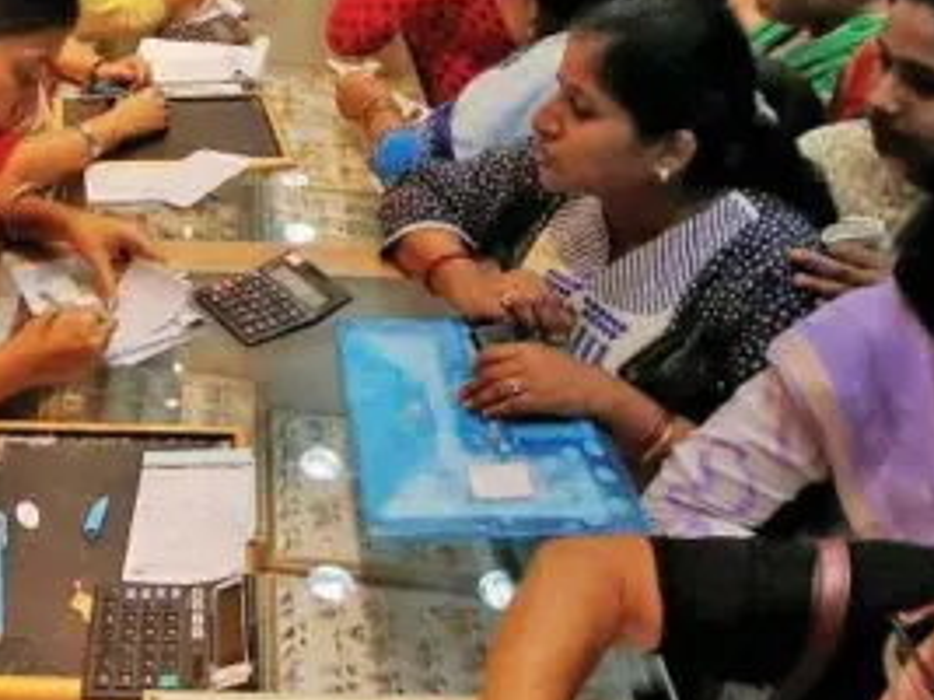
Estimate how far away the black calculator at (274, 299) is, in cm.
177.0
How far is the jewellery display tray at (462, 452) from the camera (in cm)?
125.2
